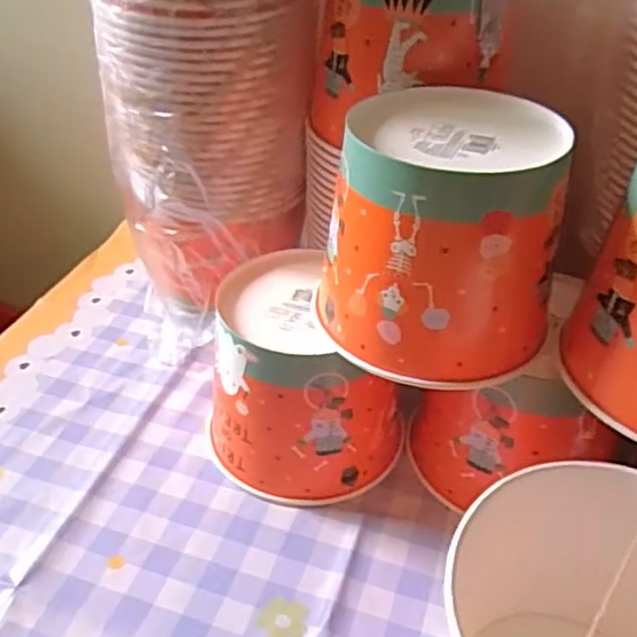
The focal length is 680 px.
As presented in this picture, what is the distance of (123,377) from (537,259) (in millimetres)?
401

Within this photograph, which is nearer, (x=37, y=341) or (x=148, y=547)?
(x=148, y=547)

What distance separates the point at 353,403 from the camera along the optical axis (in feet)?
1.565

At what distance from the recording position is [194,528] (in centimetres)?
49.7

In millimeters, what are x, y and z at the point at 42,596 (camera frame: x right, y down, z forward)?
(-185, 187, 454)

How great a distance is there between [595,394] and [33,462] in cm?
42.7

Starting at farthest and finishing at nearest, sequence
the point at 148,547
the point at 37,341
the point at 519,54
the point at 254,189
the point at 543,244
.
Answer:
the point at 519,54, the point at 37,341, the point at 254,189, the point at 148,547, the point at 543,244

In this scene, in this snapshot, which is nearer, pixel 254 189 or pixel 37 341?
pixel 254 189

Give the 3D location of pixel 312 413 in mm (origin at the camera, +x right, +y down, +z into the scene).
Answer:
(-4, 66, 470)

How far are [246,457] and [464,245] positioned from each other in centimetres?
24.2

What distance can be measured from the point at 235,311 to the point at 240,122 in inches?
5.88

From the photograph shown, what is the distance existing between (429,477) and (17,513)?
31.3cm

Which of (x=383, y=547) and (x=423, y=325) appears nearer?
(x=423, y=325)

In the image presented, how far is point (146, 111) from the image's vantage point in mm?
526

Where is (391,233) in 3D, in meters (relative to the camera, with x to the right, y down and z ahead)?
(0.041, -0.048, 0.379)

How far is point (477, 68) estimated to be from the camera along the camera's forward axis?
477 millimetres

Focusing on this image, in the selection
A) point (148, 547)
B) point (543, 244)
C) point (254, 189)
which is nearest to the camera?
point (543, 244)

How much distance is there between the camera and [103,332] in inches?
27.00

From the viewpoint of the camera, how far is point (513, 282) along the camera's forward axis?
1.284 ft

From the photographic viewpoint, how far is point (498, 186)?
1.224 feet

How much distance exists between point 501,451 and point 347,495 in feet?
0.410

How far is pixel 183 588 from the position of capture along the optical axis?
459 millimetres

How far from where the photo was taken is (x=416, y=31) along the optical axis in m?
0.459
